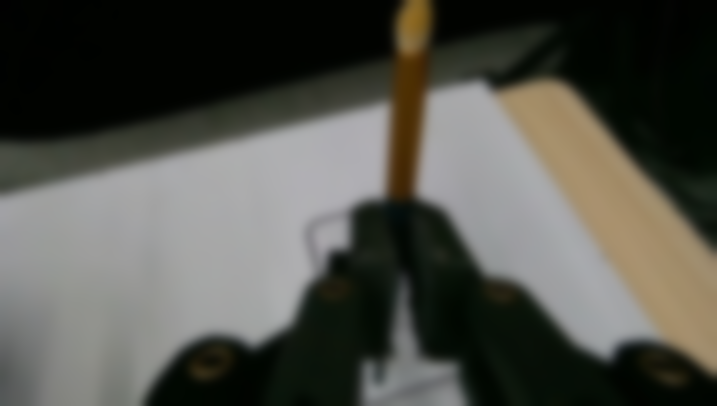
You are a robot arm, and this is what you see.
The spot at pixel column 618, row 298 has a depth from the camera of 10.4 inches.
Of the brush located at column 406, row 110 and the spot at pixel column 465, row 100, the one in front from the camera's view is the brush located at column 406, row 110.
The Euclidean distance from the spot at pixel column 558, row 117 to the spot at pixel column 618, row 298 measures 7.8 inches.
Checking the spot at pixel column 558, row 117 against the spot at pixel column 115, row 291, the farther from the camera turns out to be the spot at pixel column 558, row 117.
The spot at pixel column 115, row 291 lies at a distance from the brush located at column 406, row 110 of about 11.0 inches.
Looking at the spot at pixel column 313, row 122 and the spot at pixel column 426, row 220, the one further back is the spot at pixel column 313, row 122.
